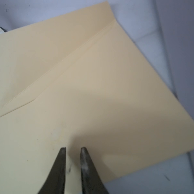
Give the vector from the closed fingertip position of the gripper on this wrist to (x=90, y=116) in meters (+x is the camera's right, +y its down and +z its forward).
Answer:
(0.015, -0.032, 0.003)

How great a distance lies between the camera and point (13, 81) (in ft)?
0.351

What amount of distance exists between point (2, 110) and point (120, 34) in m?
0.149

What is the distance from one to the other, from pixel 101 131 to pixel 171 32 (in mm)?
93

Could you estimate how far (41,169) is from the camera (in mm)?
99

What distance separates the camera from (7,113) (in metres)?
0.109

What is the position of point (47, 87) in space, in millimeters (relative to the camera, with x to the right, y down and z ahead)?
(-52, -10, 105)

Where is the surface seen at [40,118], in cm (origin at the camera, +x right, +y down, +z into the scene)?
(-5.9, 2.1, 10.3)

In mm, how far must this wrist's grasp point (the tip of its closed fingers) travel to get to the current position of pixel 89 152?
15

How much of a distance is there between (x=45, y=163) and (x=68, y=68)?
0.089 meters

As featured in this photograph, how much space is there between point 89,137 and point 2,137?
103 mm

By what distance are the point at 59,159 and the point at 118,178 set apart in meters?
0.050

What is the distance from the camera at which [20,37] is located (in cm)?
10.0

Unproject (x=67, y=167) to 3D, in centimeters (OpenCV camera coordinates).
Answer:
(-2.7, 5.9, 9.7)

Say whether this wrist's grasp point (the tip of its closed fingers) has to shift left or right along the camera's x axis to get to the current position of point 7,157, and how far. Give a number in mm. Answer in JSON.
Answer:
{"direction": "left", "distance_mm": 77}

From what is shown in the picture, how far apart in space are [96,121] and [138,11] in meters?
0.098

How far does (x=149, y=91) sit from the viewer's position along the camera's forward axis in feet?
0.310

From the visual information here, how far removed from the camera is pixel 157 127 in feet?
0.303

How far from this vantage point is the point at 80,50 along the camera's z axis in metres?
0.103

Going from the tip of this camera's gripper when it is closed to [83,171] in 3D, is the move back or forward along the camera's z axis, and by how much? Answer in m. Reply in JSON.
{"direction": "back", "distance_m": 0.021}

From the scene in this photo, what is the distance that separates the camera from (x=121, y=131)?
0.094 metres

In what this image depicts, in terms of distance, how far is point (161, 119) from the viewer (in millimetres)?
92
